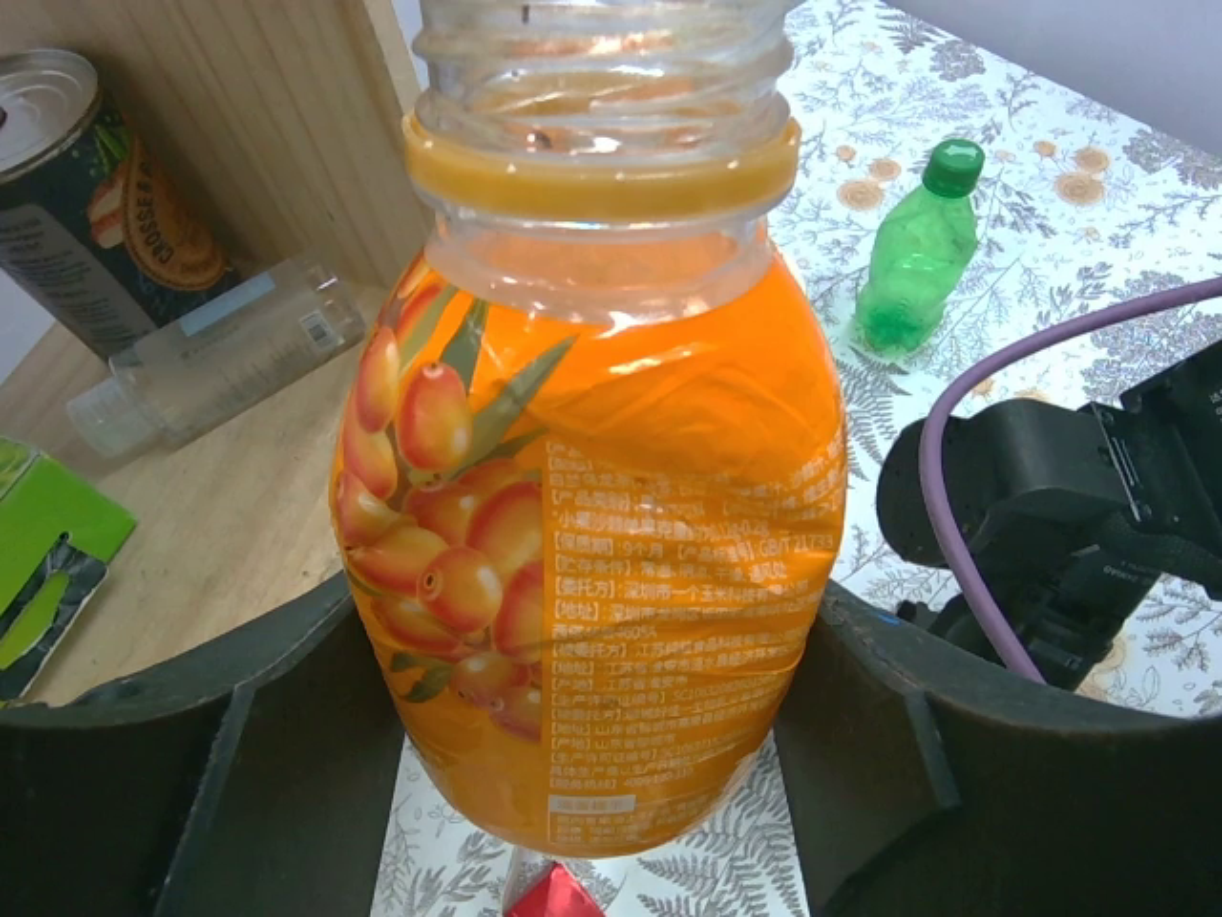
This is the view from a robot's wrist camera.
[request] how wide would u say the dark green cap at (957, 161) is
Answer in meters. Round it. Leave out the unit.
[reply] 0.03
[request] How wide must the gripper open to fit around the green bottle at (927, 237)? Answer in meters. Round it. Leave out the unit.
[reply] 0.06
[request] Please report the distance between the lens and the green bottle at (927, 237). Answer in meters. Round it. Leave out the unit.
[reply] 0.47
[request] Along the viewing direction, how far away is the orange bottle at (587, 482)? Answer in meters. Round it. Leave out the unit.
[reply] 0.08
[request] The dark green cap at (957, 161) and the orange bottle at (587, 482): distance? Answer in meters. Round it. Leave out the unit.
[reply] 0.45
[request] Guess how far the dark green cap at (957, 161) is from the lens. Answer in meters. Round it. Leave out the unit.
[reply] 0.43
